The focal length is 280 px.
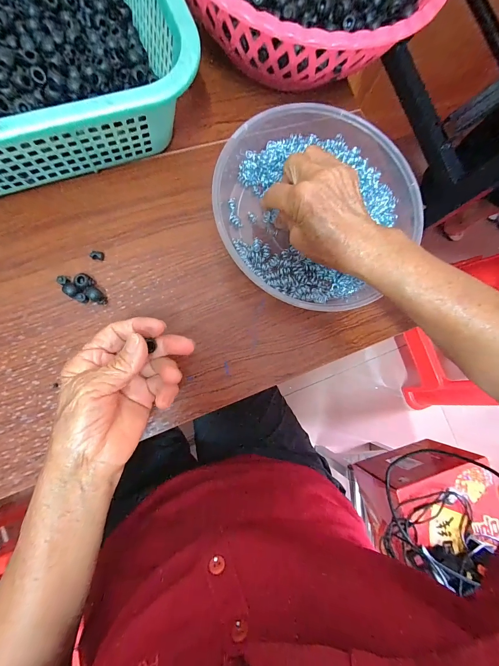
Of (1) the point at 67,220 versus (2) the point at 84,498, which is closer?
(2) the point at 84,498

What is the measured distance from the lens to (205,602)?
0.214 metres

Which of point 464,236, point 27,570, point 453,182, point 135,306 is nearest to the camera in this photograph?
point 27,570

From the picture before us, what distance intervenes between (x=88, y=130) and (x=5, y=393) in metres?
0.250

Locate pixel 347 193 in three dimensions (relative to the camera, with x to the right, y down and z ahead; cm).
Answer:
(8.1, -11.4, 23.2)

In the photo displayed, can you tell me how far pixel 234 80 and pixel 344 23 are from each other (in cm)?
13.1

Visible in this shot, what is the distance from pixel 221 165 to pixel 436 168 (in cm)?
34.7

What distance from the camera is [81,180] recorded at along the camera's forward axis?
0.994ft

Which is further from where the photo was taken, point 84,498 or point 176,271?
point 176,271

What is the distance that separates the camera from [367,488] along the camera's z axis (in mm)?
614

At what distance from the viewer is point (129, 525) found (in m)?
0.323

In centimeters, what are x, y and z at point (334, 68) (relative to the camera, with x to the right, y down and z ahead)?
(8.9, -27.6, 29.5)

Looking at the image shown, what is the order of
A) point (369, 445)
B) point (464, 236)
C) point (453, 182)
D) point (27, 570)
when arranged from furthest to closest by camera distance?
point (464, 236) > point (369, 445) > point (453, 182) > point (27, 570)

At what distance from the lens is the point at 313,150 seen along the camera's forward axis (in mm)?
256

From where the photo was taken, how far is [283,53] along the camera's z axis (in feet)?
0.909

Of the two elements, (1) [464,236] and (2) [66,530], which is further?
(1) [464,236]

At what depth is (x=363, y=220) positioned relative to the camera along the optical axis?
0.762 feet

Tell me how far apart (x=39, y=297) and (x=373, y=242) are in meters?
0.319

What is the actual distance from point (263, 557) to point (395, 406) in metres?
0.809

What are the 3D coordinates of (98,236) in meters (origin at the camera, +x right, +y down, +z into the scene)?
(-0.160, -0.103, 0.301)

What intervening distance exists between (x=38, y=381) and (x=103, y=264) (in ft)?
0.430

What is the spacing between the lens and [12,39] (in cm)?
28.5

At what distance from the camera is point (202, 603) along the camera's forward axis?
21.4 cm
